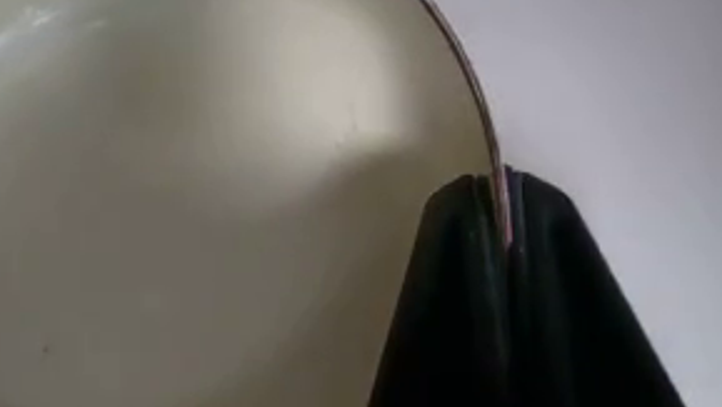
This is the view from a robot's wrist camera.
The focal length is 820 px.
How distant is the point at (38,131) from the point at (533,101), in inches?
approx. 4 inches
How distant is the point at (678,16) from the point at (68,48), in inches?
approx. 5 inches
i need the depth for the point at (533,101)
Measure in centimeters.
approx. 18 centimeters
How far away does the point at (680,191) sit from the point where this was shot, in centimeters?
approx. 17 centimeters
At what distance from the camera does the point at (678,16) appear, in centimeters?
approx. 18 centimeters
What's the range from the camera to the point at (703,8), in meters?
approx. 0.18 meters
